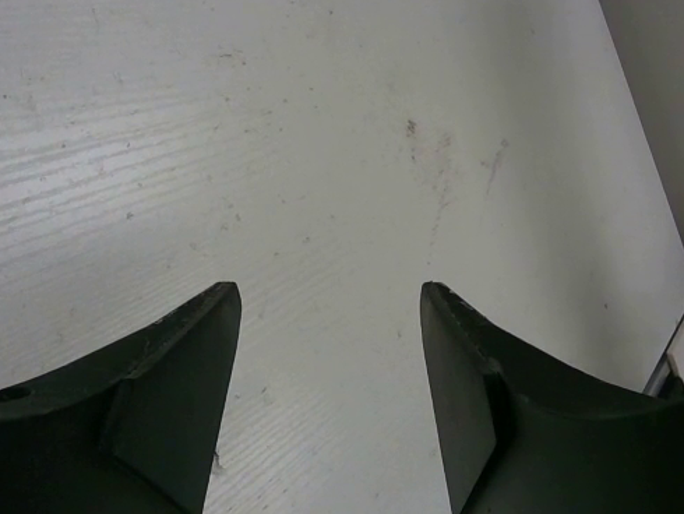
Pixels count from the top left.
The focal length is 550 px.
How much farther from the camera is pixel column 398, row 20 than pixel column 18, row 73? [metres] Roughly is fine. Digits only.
0.14
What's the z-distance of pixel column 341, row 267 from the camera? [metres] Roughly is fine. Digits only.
0.26
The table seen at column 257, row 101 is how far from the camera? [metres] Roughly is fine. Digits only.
0.24
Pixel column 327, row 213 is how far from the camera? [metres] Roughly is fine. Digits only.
0.25
